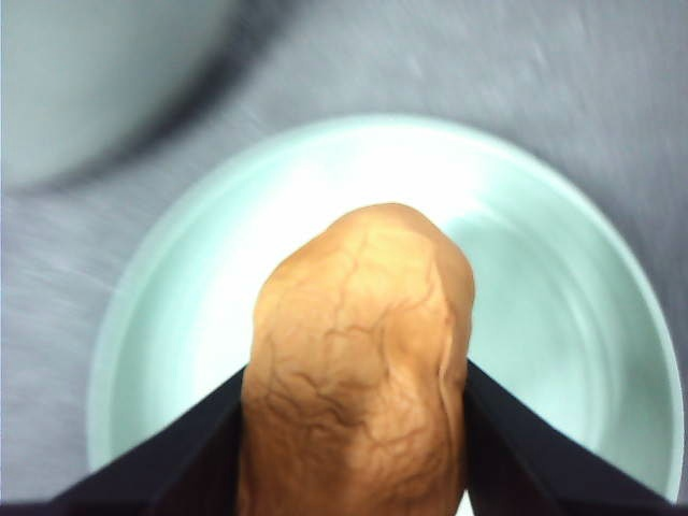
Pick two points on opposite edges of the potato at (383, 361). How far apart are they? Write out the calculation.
Real size ≈ 3.9 cm
Endpoints: (251, 357), (465, 365)
Size in the image = √((465 − 251)² + (365 − 357)²) = 214 px
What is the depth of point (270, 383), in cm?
8.3
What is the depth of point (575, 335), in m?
0.17
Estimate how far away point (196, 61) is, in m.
0.23
